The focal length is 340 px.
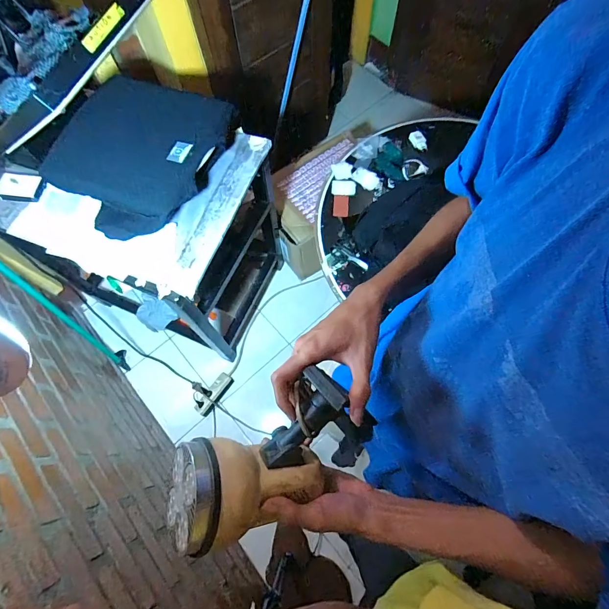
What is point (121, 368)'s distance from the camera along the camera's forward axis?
150.3 centimetres

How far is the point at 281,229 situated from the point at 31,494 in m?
1.133

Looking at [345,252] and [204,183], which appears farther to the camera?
[345,252]

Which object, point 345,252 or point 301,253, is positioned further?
point 301,253

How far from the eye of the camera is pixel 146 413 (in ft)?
4.600

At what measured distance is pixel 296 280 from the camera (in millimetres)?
1670

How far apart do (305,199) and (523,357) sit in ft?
4.347

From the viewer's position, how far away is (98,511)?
2.569 feet

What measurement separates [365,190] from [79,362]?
48.80 inches

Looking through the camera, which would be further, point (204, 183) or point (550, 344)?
point (204, 183)

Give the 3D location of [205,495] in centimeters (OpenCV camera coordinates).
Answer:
(-8.7, 16.9, 30.2)

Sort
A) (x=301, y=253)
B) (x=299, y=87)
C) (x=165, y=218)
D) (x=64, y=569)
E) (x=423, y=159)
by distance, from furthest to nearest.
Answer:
1. (x=299, y=87)
2. (x=301, y=253)
3. (x=423, y=159)
4. (x=165, y=218)
5. (x=64, y=569)

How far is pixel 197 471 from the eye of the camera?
31.1 centimetres

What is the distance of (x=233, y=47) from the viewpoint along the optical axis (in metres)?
1.336

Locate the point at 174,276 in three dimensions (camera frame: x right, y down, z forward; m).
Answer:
(-0.343, -0.074, 0.896)

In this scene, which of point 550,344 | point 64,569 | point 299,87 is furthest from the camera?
point 299,87

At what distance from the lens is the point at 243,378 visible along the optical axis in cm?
153.0

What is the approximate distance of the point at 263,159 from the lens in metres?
1.031

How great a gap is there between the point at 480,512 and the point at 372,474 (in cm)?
21.0

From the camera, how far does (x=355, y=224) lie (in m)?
1.142

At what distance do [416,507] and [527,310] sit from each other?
27.6cm

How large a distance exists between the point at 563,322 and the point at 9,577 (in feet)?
2.612

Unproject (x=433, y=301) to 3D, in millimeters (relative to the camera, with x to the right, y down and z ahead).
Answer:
(143, -3, 379)
